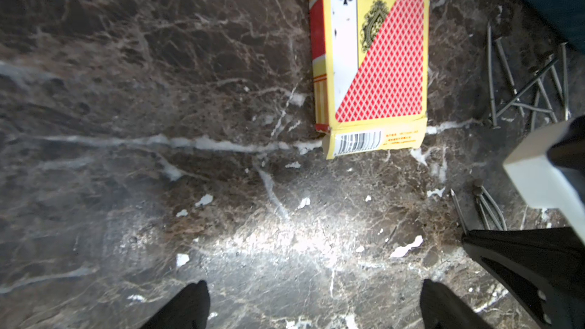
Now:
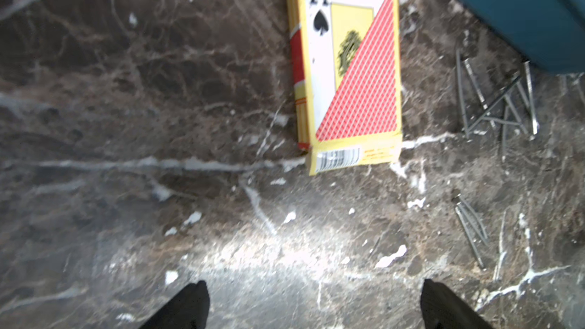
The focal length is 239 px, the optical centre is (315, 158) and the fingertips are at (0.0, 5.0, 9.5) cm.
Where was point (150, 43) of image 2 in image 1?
[158, 10]
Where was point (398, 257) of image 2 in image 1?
[414, 247]
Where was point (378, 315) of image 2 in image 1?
[390, 304]
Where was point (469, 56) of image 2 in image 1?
[501, 35]
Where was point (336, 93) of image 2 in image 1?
[358, 70]
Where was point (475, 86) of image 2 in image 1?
[506, 69]
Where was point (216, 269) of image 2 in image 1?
[228, 253]
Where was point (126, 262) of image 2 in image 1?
[137, 243]
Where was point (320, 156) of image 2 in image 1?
[338, 138]
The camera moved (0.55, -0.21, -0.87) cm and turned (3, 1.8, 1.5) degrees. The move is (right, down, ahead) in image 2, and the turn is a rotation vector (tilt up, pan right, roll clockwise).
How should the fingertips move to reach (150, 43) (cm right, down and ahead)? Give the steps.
Match in image 1: (158, 10)
Lens distortion: small
Without the rotation = (158, 10) rotated by (-3, -1.8, -1.5) degrees = (148, 28)
Parallax in y = 28 − 43 = -15 px
Pixels from centre = 28 − 158 = -130 px
Depth = (focal length × move down − pixels from centre × move ahead) ÷ parallax = (239 × (-0.21) − (-130) × (-0.87)) ÷ (-15) = (-50.19 − 113.1) ÷ (-15) = -163.29 ÷ (-15) = 10.9 cm
Right of the camera ≈ -7.5 cm
Down from the camera ≈ -4.9 cm
From the fingertips = (right, down, depth) − fingertips = (-7.5, -4.9, 10.9) − (0.0, 5.0, 9.5) = (-7.5, -9.9, 1.4) cm
Between the fingers? no
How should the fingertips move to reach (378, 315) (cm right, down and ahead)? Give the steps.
Match in image 1: (390, 304)
Lens distortion: small
Without the rotation = (390, 304) rotated by (-3, -1.8, -1.5) degrees = (388, 318)
Parallax in x = 388 − 378 = 10 px
Pixels from centre = 388 − 315 = 73 px
Depth = (focal length × move right − pixels from centre × move ahead) ÷ parallax = (239 × 0.55 − 73 × (-0.87)) ÷ 10 = (131.45 − (-63.51)) ÷ 10 = 194.96 ÷ 10 = 19.5 cm
Right of the camera ≈ 5.1 cm
Down from the camera ≈ 12.1 cm
From the fingertips = (right, down, depth) − fingertips = (5.1, 12.1, 19.5) − (0.0, 5.0, 9.5) = (5.1, 7.1, 10.0) cm
Between the fingers? no
